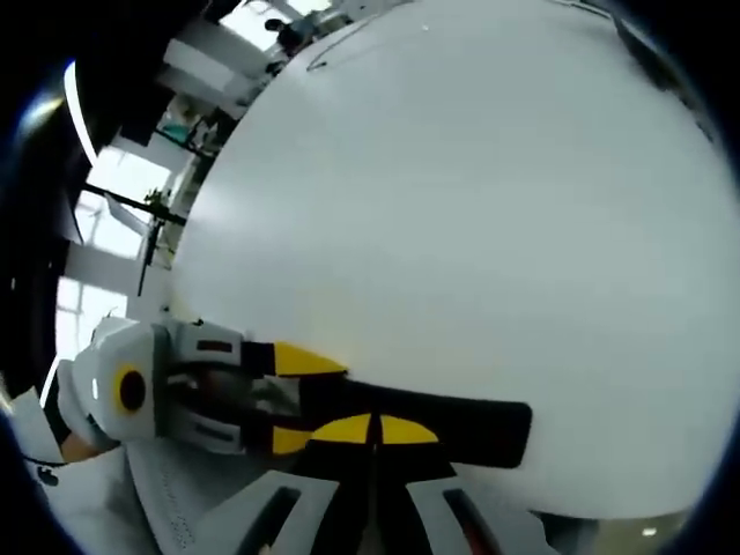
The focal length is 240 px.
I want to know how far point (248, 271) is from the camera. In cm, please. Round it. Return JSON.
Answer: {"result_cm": 28}
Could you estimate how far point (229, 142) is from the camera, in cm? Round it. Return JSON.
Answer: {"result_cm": 59}
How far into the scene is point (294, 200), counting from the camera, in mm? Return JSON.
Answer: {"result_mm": 259}
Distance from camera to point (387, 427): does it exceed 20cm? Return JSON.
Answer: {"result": false}
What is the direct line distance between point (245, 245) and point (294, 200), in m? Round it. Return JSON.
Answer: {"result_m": 0.10}
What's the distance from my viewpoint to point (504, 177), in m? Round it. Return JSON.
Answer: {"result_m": 0.14}
